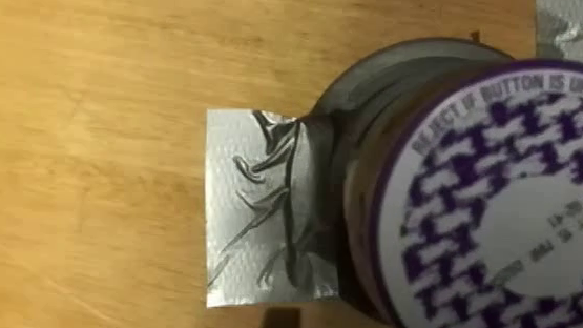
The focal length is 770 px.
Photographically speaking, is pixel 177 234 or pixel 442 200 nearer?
pixel 442 200

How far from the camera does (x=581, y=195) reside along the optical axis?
5.59 inches

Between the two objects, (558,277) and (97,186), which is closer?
(558,277)

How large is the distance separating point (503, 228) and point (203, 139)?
154mm

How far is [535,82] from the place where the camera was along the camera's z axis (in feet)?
0.466

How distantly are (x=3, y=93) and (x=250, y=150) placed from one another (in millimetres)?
87

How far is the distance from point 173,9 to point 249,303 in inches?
4.18

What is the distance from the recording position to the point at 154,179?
27.9cm

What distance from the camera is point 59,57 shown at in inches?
10.97

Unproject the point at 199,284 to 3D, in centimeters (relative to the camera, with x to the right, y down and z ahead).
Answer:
(-3.3, 4.4, 27.9)

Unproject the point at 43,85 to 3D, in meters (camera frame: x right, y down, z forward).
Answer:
(-0.085, -0.026, 0.279)

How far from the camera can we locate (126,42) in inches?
10.92

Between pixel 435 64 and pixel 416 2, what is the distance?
28mm

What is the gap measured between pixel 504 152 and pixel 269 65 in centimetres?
14.5

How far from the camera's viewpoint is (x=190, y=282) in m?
0.279

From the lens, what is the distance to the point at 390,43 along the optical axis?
10.79 inches

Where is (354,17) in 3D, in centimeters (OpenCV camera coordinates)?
(2.2, -5.1, 27.4)

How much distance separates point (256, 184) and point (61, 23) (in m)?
0.086

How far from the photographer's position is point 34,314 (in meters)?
0.282

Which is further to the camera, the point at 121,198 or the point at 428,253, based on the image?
the point at 121,198

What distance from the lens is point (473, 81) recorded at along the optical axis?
0.470 ft
